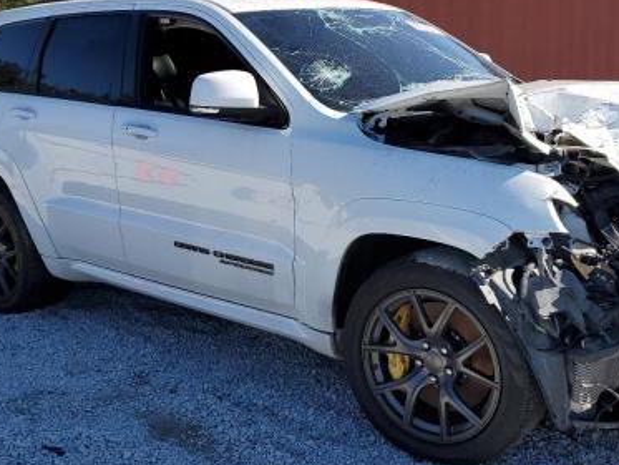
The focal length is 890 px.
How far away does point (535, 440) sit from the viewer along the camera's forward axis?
3609mm

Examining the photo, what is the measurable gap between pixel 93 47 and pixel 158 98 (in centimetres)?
63

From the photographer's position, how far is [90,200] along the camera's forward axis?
4.80m

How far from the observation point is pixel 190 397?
14.0 feet

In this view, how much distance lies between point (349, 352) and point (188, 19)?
1.88m

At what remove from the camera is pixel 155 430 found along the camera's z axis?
12.9ft

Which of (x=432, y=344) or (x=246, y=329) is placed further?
(x=246, y=329)

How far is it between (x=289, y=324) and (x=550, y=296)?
1.30m

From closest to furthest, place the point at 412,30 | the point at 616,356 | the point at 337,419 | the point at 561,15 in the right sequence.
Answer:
the point at 616,356 → the point at 337,419 → the point at 412,30 → the point at 561,15

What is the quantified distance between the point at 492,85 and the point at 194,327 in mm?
2587

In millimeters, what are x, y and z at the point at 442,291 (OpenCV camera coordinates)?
(492, 218, 3272)

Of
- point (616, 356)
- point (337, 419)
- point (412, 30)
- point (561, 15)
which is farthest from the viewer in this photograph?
point (561, 15)

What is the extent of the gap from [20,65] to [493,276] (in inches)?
137

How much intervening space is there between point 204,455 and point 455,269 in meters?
1.32

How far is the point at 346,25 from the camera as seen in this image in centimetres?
448

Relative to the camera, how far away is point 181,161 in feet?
13.9

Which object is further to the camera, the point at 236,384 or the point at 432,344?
the point at 236,384

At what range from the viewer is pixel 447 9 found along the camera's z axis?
447 inches

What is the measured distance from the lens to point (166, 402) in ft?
13.9

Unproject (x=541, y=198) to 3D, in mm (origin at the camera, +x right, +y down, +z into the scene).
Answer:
(800, -117, 3020)

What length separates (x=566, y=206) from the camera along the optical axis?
3.05 metres

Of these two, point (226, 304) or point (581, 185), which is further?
point (226, 304)

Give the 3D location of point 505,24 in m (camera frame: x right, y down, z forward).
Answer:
(2.40, -2.55, 10.80)
